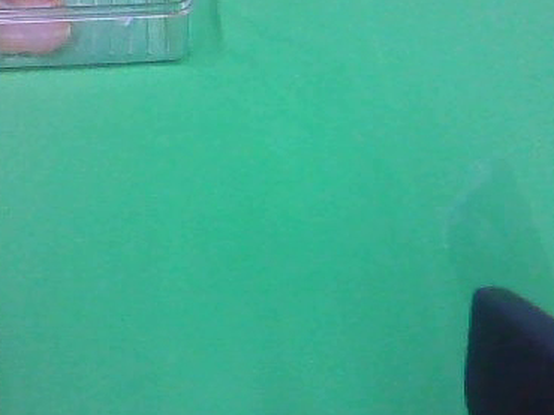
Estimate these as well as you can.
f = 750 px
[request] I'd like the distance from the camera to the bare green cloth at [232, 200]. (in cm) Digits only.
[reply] 38.8
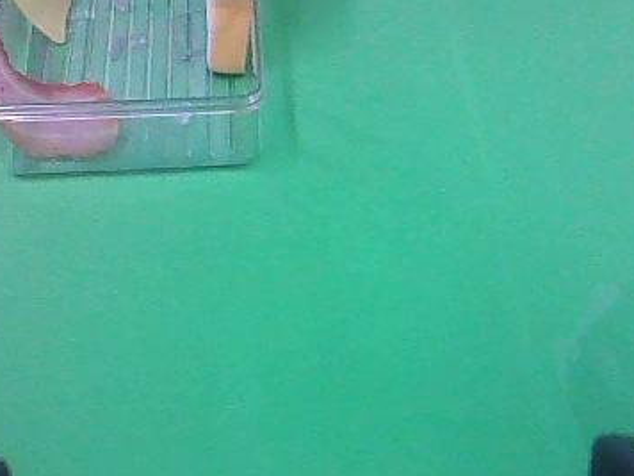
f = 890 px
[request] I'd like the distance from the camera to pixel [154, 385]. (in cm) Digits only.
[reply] 36.9
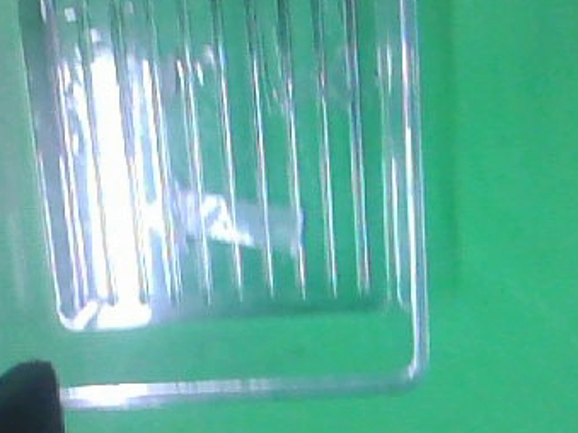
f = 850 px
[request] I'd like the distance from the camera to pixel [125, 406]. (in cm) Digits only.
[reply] 32.1
